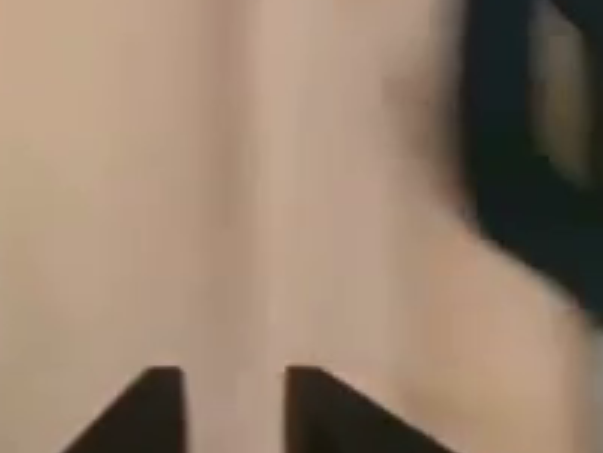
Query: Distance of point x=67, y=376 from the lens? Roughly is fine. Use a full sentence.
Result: In camera coordinates, point x=67, y=376 has a depth of 0.29 m.
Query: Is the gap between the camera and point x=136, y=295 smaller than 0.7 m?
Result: Yep.
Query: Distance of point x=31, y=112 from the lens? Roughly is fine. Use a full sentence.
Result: The camera sees point x=31, y=112 at a depth of 0.31 m.
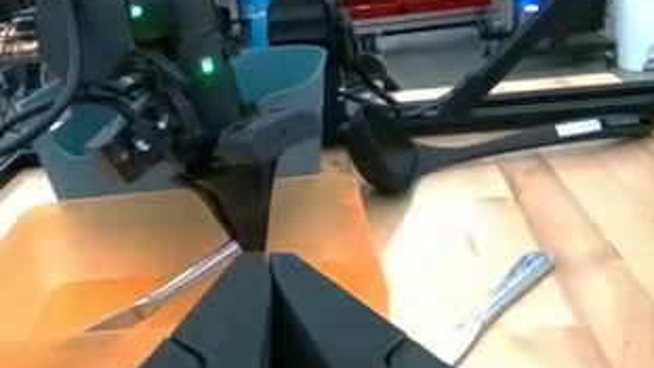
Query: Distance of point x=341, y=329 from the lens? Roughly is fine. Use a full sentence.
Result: In camera coordinates, point x=341, y=329 has a depth of 0.08 m.
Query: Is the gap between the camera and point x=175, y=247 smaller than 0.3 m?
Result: Nope.
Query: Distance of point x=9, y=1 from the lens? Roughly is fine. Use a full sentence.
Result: The camera sees point x=9, y=1 at a depth of 2.58 m.
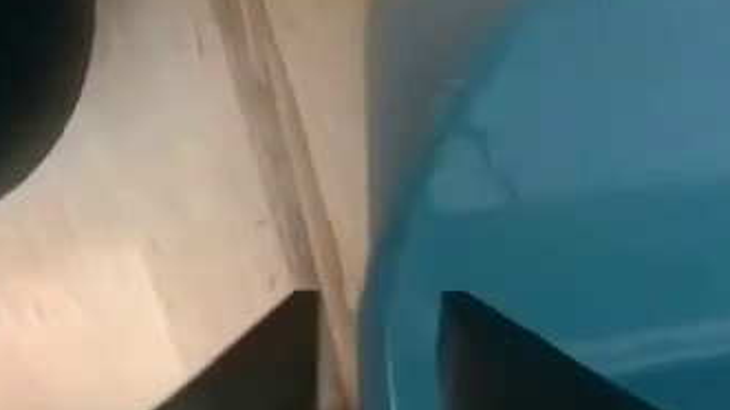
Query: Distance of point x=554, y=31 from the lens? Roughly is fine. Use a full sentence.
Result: In camera coordinates, point x=554, y=31 has a depth of 0.16 m.
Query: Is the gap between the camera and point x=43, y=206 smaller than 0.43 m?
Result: Yep.
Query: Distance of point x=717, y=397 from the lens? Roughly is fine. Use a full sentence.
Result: The camera sees point x=717, y=397 at a depth of 0.21 m.
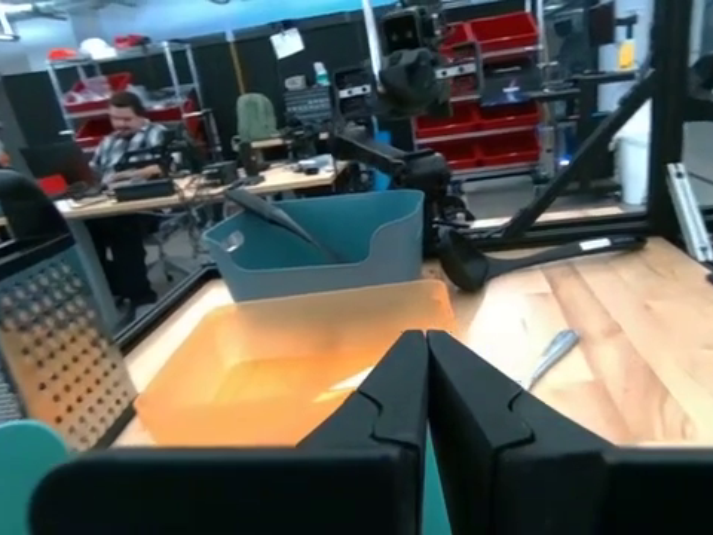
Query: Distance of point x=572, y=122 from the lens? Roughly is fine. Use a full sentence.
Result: In camera coordinates, point x=572, y=122 has a depth of 3.60 m.
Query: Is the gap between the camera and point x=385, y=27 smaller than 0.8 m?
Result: Yep.
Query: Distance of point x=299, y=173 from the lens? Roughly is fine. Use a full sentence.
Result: The camera sees point x=299, y=173 at a depth of 2.32 m.
